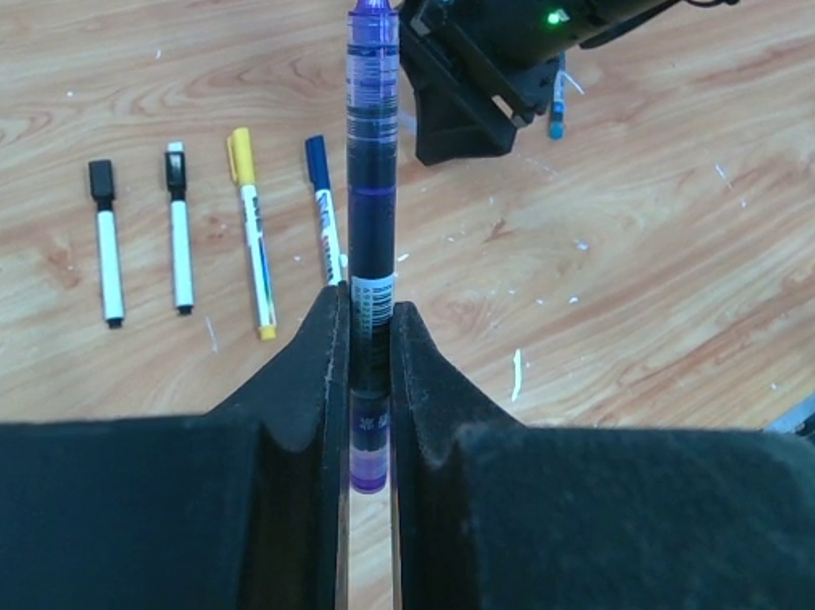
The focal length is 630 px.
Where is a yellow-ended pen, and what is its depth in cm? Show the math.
Position in the image: (239, 144)
Edges: (237, 130), (267, 338)
Span in the image = √((267 - 237)² + (338 - 130)²) = 210 px
True span ≈ 13.9 cm
Distance from the camera = focal length × true span / span in the image = 630 × 13.9 / 210 = 41.7 cm
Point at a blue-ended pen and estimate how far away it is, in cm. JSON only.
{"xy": [313, 147], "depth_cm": 42.5}
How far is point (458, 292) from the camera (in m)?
0.42
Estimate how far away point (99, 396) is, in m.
0.35
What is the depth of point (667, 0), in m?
0.28
